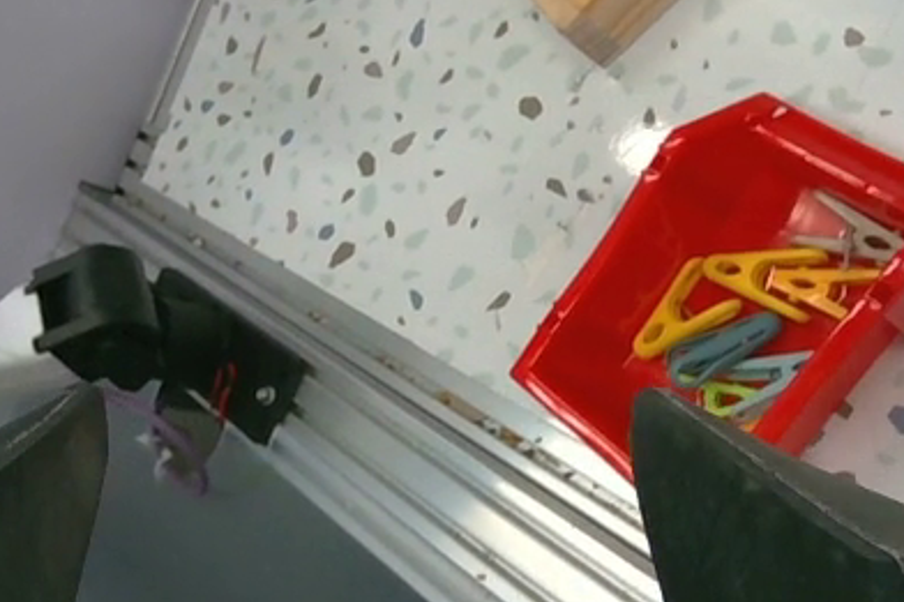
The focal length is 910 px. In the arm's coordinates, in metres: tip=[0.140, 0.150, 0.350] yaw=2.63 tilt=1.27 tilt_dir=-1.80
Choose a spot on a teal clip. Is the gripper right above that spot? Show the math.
Teal clip: at (722, 347)
Going straight down, the gripper lands at: (899, 497)
Error right in the picture ≈ -0.061 m
Error up in the picture ≈ 0.072 m
Picture right, in the arm's axes = (cos(yaw), sin(yaw)) = (cos(2.63), sin(2.63)) = (-0.872, 0.490)
Picture up, in the arm's axes = (-sin(yaw), cos(yaw)) = (-0.490, -0.872)
Move = error right × picture right + error up × picture up = -0.061 × (-0.872, 0.490) + 0.072 × (-0.490, -0.872) = (0.018, -0.093) m
Target = tip + move = (0.140, 0.150) + (0.018, -0.093) = (0.158, 0.057) m
Distance to move = √(0.018² + (-0.093)²) = 0.095 m
Lined up (within 0.02 m)? 0.095 ≥ 0.02, so no
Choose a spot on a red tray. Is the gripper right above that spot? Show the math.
Red tray: at (722, 190)
Going straight down, the gripper lands at: (899, 497)
Error right in the picture ≈ -0.052 m
Error up in the picture ≈ 0.151 m
Picture right, in the arm's axes = (cos(yaw), sin(yaw)) = (cos(2.63), sin(2.63)) = (-0.872, 0.490)
Picture up, in the arm's axes = (-sin(yaw), cos(yaw)) = (-0.490, -0.872)
Move = error right × picture right + error up × picture up = -0.052 × (-0.872, 0.490) + 0.151 × (-0.490, -0.872) = (-0.029, -0.157) m
Target = tip + move = (0.140, 0.150) + (-0.029, -0.157) = (0.111, -0.007) m
Distance to move = √((-0.029)² + (-0.157)²) = 0.160 m
Lined up (within 0.02 m)? 0.160 ≥ 0.02, so no
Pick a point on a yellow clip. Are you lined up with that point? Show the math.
Yellow clip: at (667, 328)
Going straight down, the gripper lands at: (899, 497)
Error right in the picture ≈ -0.090 m
Error up in the picture ≈ 0.086 m
Picture right, in the arm's axes = (cos(yaw), sin(yaw)) = (cos(2.63), sin(2.63)) = (-0.872, 0.490)
Picture up, in the arm's axes = (-sin(yaw), cos(yaw)) = (-0.490, -0.872)
Move = error right × picture right + error up × picture up = -0.090 × (-0.872, 0.490) + 0.086 × (-0.490, -0.872) = (0.036, -0.119) m
Target = tip + move = (0.140, 0.150) + (0.036, -0.119) = (0.176, 0.031) m
Distance to move = √(0.036² + (-0.119)²) = 0.124 m
Lined up (within 0.02 m)? 0.124 ≥ 0.02, so no
